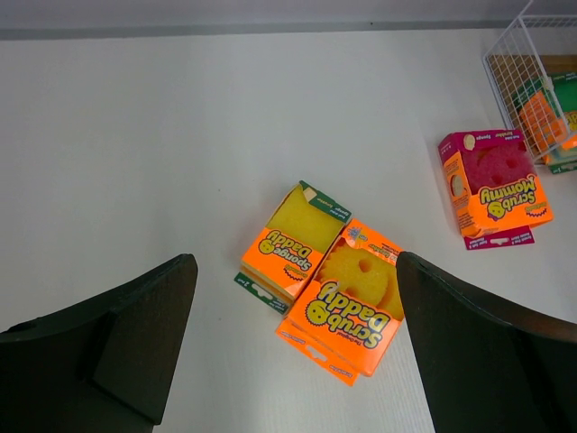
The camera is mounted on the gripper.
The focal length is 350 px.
Longest side of the orange-sleeved yellow sponge pack near (287, 252) — how long?
=> ~14 cm
What would you say the width of the orange-sleeved yellow sponge pack near (287, 252) is?
=> ~7 cm
Does the orange pack near (343, 322) fit in 7 cm of space side to side? Write 1 for yes and 0 for no.
=> 0
how long the orange pack near (343, 322) in real life
=> ~15 cm
How far from the camera would you say the orange-sleeved yellow sponge pack near (287, 252) is?
=> ~37 cm
